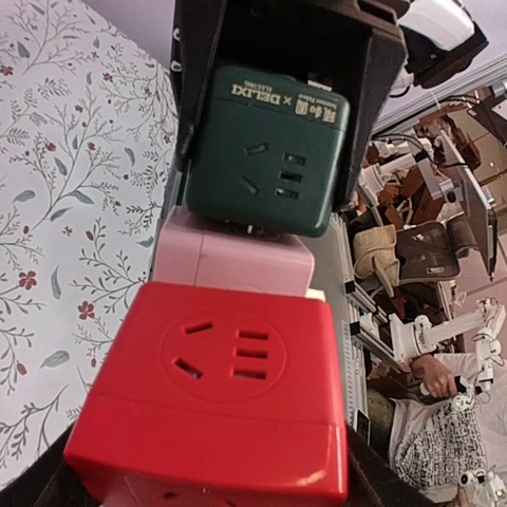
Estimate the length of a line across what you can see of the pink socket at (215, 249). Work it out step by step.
Actual span ≈ 5.8 cm
Edge pixels: (157, 242), (314, 262)
Span in pixels = √((314 - 157)² + (262 - 242)²) = 158 px
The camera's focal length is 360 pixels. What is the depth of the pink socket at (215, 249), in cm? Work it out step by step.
Depth = focal length · actual span / span in pixels = 360 · 5.8 / 158 = 13.2 cm
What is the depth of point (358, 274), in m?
1.735
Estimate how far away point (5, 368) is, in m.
0.246
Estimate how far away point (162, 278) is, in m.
0.129
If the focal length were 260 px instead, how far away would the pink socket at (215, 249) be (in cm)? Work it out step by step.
Depth = focal length · actual span / span in pixels = 260 · 5.8 / 158 = 9.5 cm
